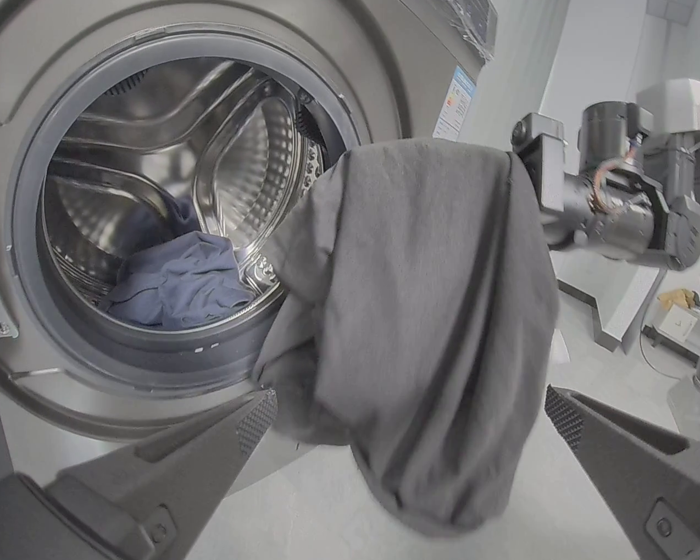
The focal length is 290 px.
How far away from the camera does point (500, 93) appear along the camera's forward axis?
50.49 inches

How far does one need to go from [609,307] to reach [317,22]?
2.122 m

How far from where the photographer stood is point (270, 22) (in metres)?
0.159

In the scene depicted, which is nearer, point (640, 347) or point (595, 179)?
point (595, 179)

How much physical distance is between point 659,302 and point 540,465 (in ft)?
6.707

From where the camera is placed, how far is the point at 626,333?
1250mm

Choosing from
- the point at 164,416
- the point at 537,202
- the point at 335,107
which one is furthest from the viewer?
the point at 164,416

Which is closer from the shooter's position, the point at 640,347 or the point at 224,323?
the point at 224,323

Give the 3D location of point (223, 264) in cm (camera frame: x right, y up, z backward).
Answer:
(-19.2, 2.1, -42.4)

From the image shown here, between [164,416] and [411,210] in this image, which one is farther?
[164,416]

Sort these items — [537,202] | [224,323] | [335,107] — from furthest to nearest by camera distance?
1. [224,323]
2. [335,107]
3. [537,202]

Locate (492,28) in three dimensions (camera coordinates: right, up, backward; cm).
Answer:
(18.4, 34.9, -27.1)

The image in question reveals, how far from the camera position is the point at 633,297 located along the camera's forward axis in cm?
114.9

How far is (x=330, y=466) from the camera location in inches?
20.77

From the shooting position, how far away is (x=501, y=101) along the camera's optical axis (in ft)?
4.390

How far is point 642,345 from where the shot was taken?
147.9 cm

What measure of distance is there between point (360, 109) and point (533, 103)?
2.327 meters

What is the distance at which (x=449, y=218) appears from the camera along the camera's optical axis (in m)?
0.140

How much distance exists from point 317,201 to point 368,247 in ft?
0.142

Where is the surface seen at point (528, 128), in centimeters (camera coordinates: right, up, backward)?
(13.1, 11.4, -16.8)

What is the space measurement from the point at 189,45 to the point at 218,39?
0.064 feet

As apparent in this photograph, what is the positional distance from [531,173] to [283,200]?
0.525 metres

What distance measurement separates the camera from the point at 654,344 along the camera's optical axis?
4.847 feet
